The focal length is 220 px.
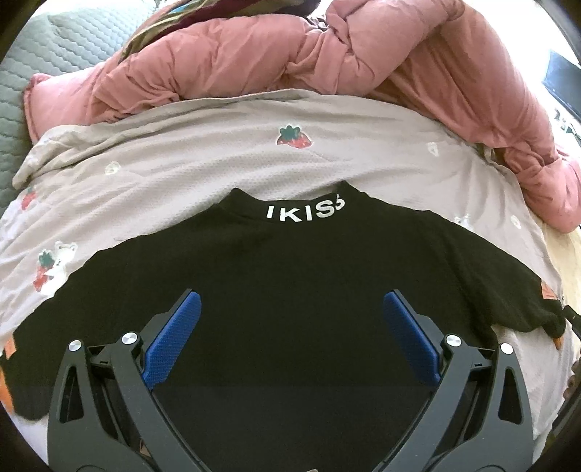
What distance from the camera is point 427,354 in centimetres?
6.2

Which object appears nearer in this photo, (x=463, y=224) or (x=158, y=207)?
(x=158, y=207)

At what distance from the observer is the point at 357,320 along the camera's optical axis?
17.3 cm

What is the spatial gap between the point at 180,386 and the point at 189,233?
148 mm

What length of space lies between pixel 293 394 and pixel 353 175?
0.257 m

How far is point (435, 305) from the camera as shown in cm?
18.6

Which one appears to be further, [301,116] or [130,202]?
[301,116]

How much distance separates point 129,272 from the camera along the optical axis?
6.90 inches

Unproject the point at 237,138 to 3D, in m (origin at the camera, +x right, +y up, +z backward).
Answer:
(-0.081, 0.143, -0.317)

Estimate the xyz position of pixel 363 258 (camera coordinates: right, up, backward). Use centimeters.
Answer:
(7.3, -2.7, -21.4)

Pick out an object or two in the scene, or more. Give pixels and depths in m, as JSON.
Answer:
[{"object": "bunched pink quilt", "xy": [291, 55], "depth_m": 0.328}, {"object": "pale strawberry-print sheet", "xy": [182, 171], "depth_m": 0.263}]

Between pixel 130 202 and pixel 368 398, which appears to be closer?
pixel 368 398

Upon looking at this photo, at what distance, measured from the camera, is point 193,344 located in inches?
5.87

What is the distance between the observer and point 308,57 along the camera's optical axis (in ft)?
1.065

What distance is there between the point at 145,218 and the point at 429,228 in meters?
0.348

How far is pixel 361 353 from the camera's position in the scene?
15.4cm

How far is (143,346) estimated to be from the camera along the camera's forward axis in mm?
63

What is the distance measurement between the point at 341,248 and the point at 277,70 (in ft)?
1.178
